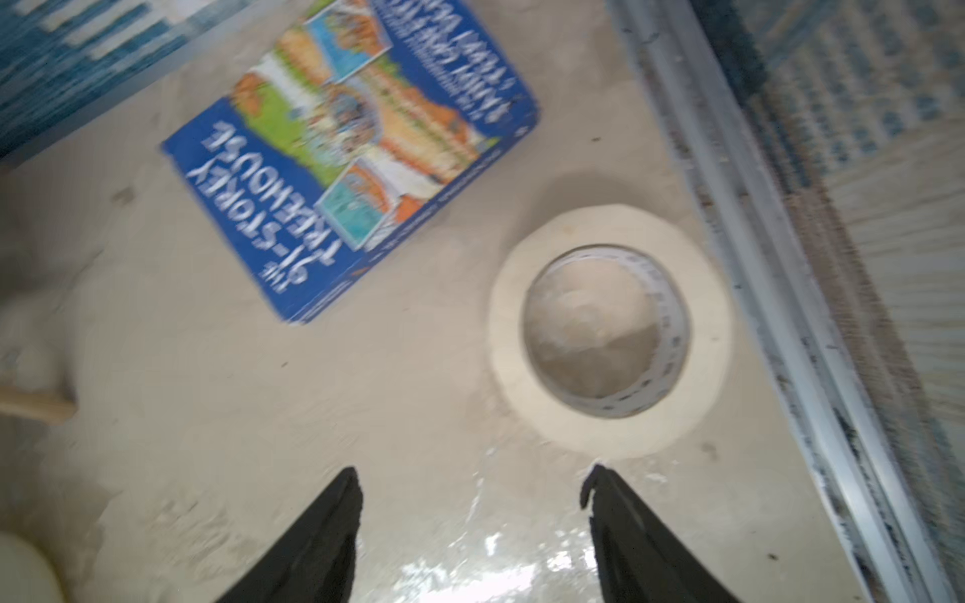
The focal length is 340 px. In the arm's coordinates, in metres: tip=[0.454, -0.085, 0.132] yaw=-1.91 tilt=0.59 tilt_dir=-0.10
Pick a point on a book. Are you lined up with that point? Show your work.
Book: at (355, 152)
Spot straight below the gripper: (508, 407)
Offset right in the picture: about -0.089 m
Offset up in the picture: about 0.144 m
Picture right, in the arm's axes = (cos(yaw), sin(yaw)) = (cos(-1.91), sin(-1.91)) = (-0.333, -0.943)
Picture up, in the arm's axes = (-sin(yaw), cos(yaw)) = (0.943, -0.333)
Move = offset right * picture right + offset up * picture up = -0.089 * (-0.333, -0.943) + 0.144 * (0.943, -0.333) = (0.165, 0.036) m
New position = tip + move = (0.454, -0.085) + (0.165, 0.036) = (0.619, -0.049) m
Length of the move = sqrt(0.165^2 + 0.036^2) = 0.169 m
Lined up (within 0.02 m)? 0.169 >= 0.02, so no
